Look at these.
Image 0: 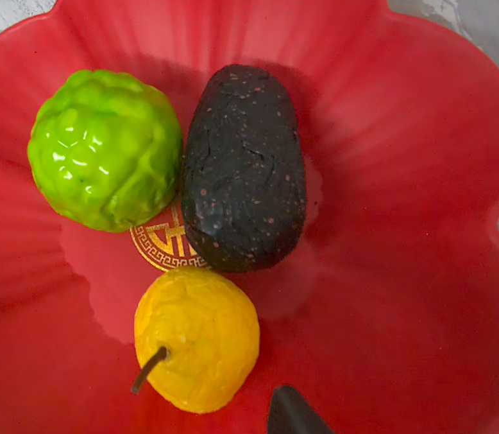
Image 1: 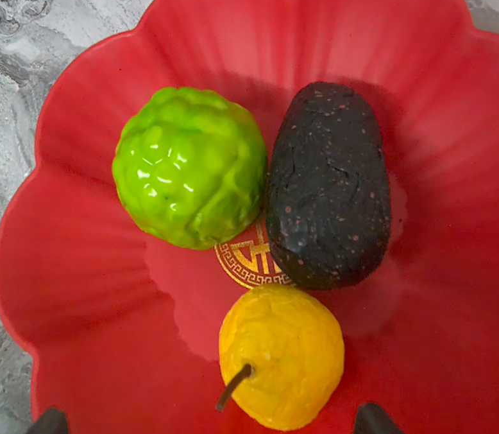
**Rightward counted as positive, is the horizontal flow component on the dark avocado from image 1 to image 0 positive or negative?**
Negative

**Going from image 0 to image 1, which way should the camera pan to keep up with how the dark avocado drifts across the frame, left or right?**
Right

